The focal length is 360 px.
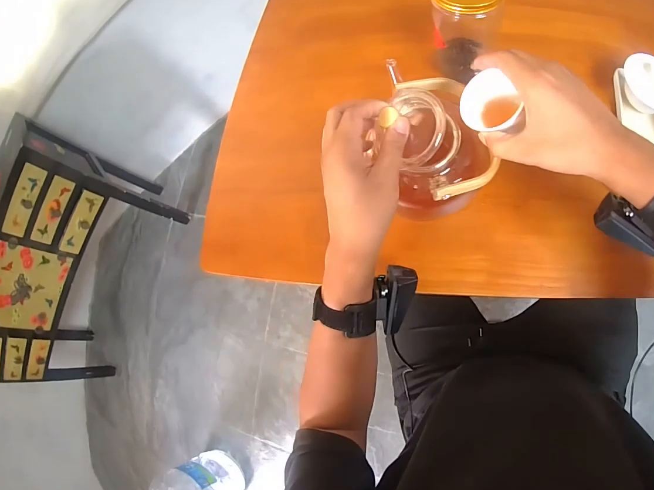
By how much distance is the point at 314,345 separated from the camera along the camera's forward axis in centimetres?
33.8

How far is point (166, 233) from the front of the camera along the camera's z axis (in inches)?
61.37

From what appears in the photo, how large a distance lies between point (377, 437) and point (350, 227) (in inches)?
41.95

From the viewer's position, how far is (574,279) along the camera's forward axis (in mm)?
341

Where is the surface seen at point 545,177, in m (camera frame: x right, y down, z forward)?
(0.255, -0.080, 0.365)

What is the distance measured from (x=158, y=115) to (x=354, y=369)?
4.369 ft

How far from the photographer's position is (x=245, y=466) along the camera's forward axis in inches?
47.89

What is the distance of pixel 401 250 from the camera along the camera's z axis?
1.371 feet

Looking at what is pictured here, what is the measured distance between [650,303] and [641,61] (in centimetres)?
94.1

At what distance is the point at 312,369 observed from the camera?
34.3cm

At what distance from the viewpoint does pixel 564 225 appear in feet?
1.15

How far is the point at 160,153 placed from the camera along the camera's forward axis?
1.51 meters

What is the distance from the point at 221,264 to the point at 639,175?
0.50 metres

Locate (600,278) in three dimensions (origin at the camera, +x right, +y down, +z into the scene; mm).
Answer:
(314, 44, 331)

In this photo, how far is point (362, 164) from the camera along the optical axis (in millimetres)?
284

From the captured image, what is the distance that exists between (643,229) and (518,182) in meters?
0.18

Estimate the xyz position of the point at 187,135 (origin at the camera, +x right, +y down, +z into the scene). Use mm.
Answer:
(-645, -472, 1482)
